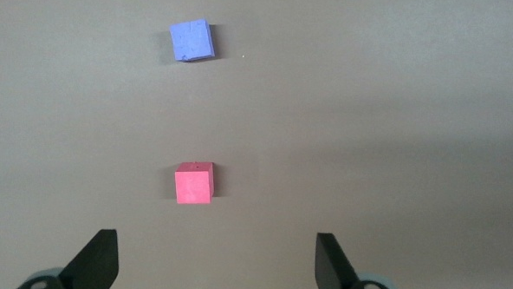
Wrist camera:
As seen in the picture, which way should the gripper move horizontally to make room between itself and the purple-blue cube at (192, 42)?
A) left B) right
B)
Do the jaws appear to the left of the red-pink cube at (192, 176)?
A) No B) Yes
A)
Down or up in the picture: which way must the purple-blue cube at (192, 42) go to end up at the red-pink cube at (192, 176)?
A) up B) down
B)
